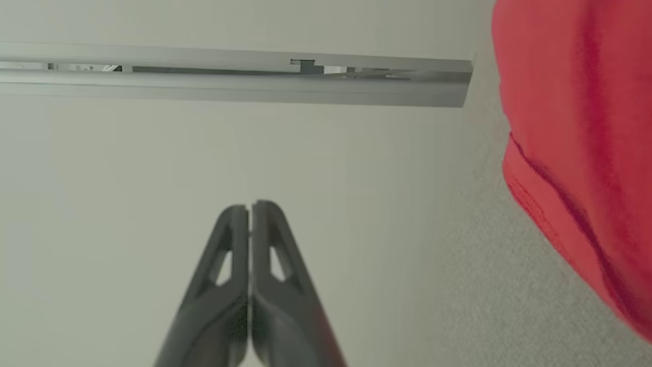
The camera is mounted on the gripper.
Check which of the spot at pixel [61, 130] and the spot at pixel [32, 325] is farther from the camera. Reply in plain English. The spot at pixel [32, 325] sits farther back.
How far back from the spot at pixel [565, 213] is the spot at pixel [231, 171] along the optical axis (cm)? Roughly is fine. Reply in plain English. The spot at pixel [231, 171] is farther by 60 cm.
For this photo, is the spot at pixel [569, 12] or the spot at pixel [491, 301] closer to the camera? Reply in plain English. The spot at pixel [569, 12] sits closer.
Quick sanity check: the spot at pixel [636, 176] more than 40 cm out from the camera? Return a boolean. False
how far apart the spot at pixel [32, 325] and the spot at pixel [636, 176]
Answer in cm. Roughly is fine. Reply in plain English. Somewhere around 110 cm.
